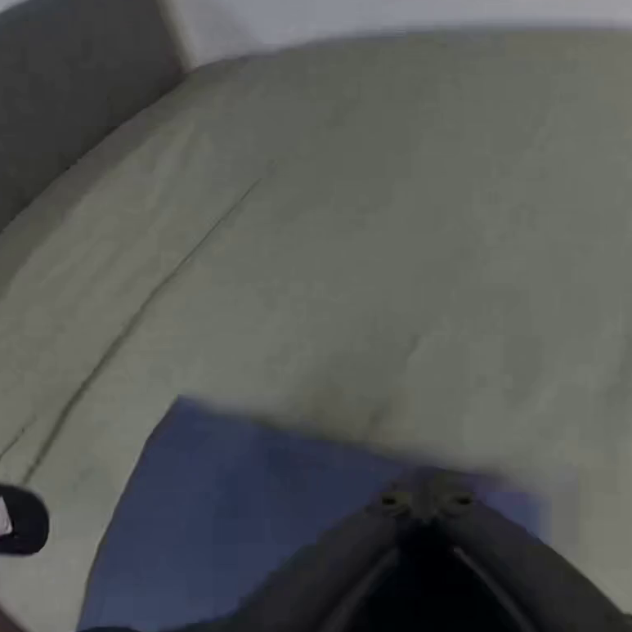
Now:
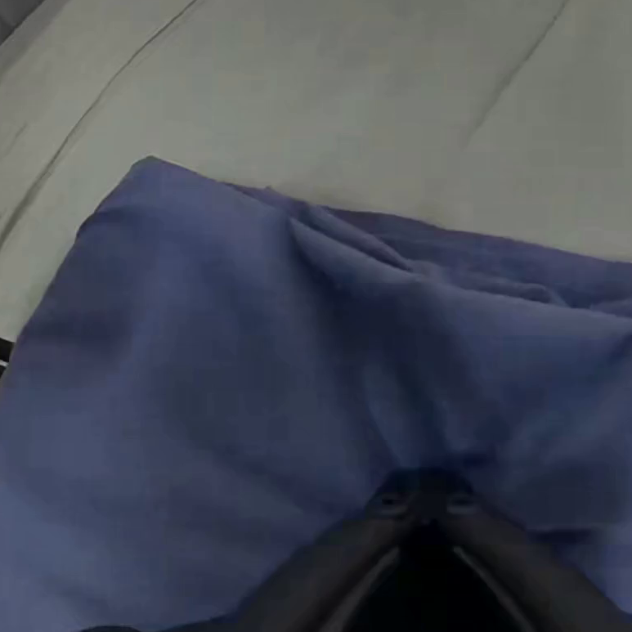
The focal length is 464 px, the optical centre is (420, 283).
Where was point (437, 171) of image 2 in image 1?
[376, 410]
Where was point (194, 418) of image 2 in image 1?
[247, 548]
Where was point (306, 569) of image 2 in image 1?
on the gripper
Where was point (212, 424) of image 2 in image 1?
[257, 551]
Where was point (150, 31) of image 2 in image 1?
[172, 260]
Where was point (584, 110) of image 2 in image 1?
[466, 366]
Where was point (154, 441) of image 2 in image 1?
[225, 559]
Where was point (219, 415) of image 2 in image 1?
[261, 547]
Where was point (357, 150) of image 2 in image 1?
[329, 394]
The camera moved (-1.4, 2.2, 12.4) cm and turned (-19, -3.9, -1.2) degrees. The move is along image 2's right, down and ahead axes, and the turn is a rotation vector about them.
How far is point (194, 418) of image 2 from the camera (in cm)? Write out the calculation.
In image 1: (247, 548)
Lens distortion: too large to triangulate
Depth ≈ 10.9 cm
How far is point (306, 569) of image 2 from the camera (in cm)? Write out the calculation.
In image 1: it moves with the camera, so can't triangulate
Depth ≈ 6.5 cm
